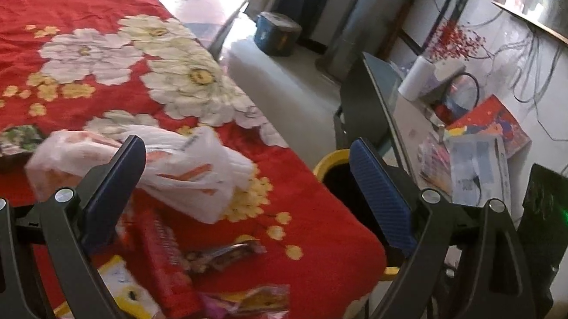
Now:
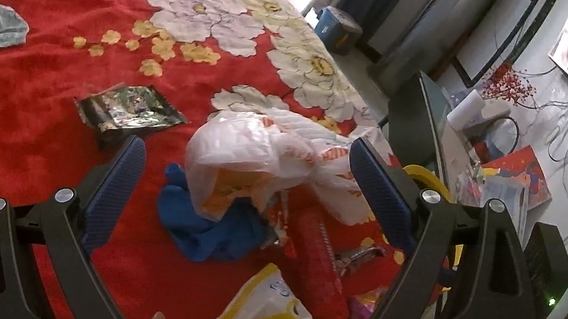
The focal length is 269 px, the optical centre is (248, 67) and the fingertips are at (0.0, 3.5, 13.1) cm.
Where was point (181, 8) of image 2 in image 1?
[68, 55]
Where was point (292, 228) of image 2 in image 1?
[135, 225]
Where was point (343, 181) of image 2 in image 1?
[168, 181]
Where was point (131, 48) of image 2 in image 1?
[24, 97]
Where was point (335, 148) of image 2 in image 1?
[155, 151]
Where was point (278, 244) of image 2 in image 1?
[118, 238]
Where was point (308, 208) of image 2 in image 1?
[146, 208]
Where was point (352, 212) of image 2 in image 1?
[210, 210]
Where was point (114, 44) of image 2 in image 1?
[12, 96]
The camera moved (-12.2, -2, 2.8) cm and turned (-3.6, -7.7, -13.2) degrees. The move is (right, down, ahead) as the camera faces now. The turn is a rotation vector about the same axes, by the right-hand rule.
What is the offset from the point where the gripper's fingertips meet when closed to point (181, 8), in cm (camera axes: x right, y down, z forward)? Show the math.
In image 1: (68, 55)
Lens distortion: too large to triangulate
Estimated depth ≈ 33.6 cm
Right of the camera ≈ -8.6 cm
Down from the camera ≈ -7.6 cm
From the fingertips = (right, down, depth) − fingertips = (-8.6, -7.6, 33.6) − (0.0, 3.5, 13.1) = (-8.6, -11.1, 20.5) cm
If I closed now, would that point be between the fingertips? no
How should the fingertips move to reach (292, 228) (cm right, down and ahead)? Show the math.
In image 1: (135, 225)
Lens distortion: too large to triangulate
Estimated depth ≈ 16.0 cm
Right of the camera ≈ 3.0 cm
Down from the camera ≈ 11.2 cm
From the fingertips = (right, down, depth) − fingertips = (3.0, 11.2, 16.0) − (0.0, 3.5, 13.1) = (3.0, 7.7, 2.9) cm
If I closed now, would that point be between the fingertips? no
